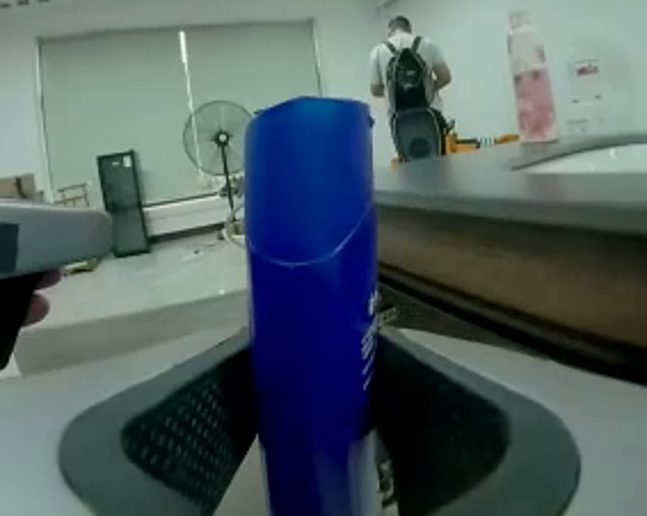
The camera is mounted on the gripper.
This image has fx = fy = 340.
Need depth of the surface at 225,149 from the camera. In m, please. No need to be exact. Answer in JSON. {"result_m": 3.35}
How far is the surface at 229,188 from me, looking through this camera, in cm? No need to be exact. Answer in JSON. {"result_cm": 354}
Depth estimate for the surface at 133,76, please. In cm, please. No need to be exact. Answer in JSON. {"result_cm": 324}
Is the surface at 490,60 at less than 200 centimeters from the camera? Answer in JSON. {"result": false}
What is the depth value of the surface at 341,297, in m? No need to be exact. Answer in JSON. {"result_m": 0.09}
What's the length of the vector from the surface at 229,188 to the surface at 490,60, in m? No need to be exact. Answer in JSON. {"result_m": 3.04}
